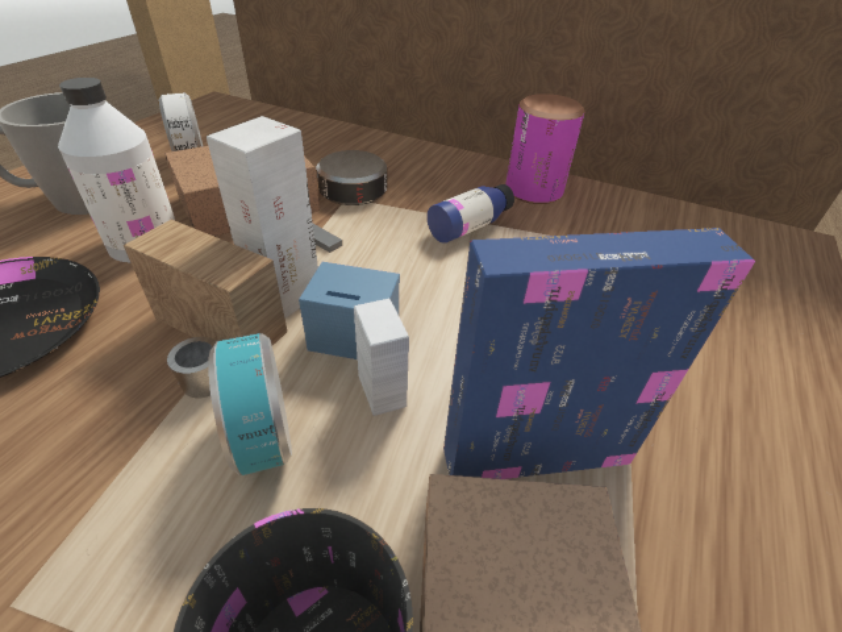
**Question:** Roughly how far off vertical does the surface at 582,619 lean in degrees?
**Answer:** 90

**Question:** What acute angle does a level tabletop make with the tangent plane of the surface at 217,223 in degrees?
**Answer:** 90

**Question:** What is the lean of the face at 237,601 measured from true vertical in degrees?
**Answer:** 1

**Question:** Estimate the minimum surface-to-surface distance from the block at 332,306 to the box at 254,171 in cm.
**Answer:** 2.2

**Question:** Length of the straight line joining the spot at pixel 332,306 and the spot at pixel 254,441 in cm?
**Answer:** 12.3

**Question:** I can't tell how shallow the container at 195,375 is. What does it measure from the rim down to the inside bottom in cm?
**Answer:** 2.3

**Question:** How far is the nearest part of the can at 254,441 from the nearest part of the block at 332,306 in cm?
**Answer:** 4.5

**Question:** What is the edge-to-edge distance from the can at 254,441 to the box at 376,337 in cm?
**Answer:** 5.9

